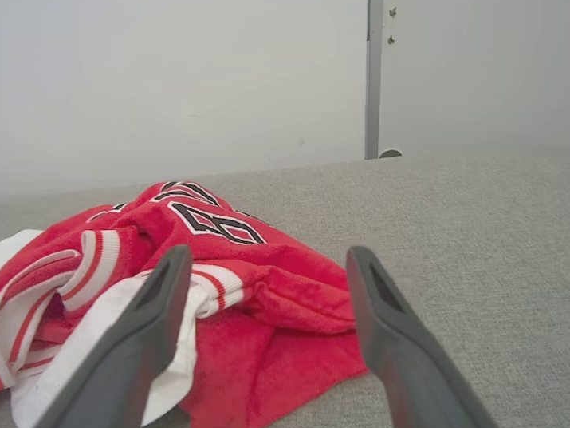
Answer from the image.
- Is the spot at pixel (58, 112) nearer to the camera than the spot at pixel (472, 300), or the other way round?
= spot at pixel (472, 300)
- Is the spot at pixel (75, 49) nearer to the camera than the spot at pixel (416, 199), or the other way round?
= spot at pixel (416, 199)
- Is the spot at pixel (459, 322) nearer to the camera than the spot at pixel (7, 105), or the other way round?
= spot at pixel (459, 322)
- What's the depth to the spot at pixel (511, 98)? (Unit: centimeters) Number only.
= 63.3
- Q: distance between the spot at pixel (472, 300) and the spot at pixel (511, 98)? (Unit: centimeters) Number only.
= 51.7
